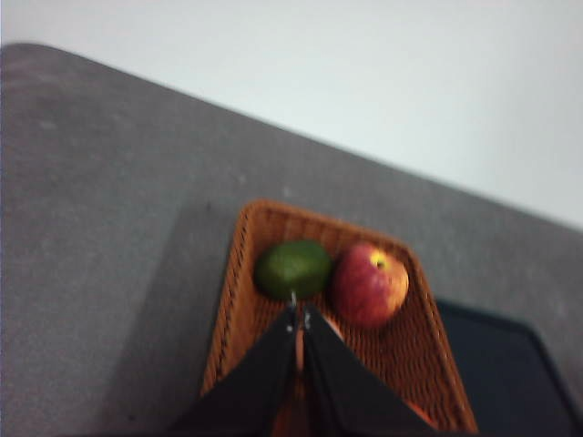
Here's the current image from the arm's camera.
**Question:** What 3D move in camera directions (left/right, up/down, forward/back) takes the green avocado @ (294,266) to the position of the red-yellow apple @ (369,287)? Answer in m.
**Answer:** Right: 0.066 metres, down: 0.018 metres and back: 0.001 metres

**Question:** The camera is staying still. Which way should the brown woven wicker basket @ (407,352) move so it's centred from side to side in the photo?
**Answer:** Left

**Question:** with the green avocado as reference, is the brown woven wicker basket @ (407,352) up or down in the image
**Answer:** Down

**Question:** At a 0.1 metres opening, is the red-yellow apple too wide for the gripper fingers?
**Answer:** No

